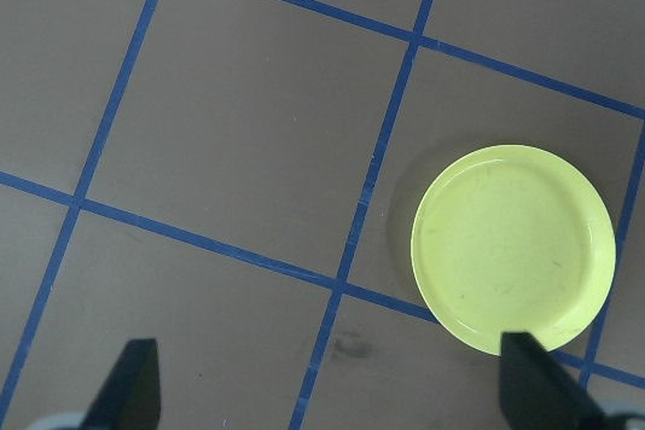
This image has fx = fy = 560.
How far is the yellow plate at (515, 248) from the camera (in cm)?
50.5
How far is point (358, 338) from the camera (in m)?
0.49
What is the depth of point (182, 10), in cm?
51.2
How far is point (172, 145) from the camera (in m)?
0.50
